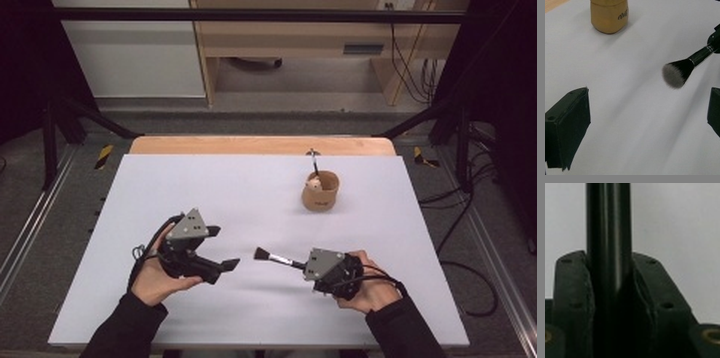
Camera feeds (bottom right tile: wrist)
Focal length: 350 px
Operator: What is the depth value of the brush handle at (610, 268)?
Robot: Along the camera's viewing axis, the brush handle at (610, 268) is 3.3 in out.
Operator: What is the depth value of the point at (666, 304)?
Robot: Along the camera's viewing axis, the point at (666, 304) is 2.9 in out.
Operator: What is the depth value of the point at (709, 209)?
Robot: Along the camera's viewing axis, the point at (709, 209) is 9.4 in out.
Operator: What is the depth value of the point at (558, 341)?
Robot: Along the camera's viewing axis, the point at (558, 341) is 2.5 in out.
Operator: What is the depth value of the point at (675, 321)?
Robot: Along the camera's viewing axis, the point at (675, 321) is 2.8 in out.
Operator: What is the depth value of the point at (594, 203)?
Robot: Along the camera's viewing axis, the point at (594, 203) is 3.4 in out.
